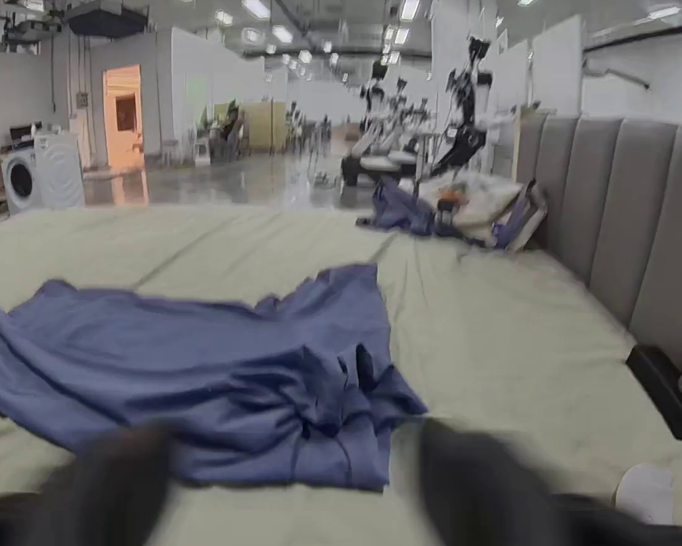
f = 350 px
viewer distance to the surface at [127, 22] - 515.2 cm
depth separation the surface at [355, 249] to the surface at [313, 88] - 625.7 cm
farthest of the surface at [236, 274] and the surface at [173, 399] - The surface at [236, 274]
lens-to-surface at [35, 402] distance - 26.9 cm
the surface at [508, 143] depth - 341.3 cm
